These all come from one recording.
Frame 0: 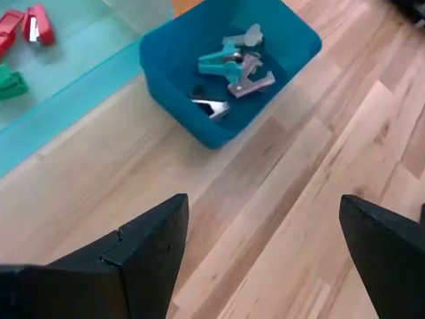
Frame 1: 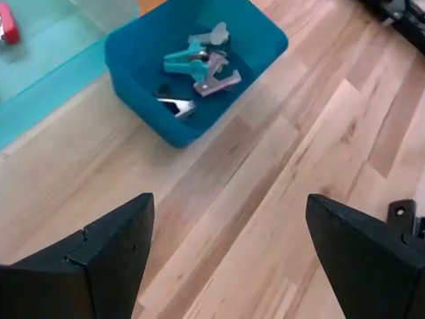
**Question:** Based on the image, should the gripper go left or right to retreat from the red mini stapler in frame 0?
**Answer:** Right.

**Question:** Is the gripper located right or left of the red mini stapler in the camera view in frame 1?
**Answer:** Right.

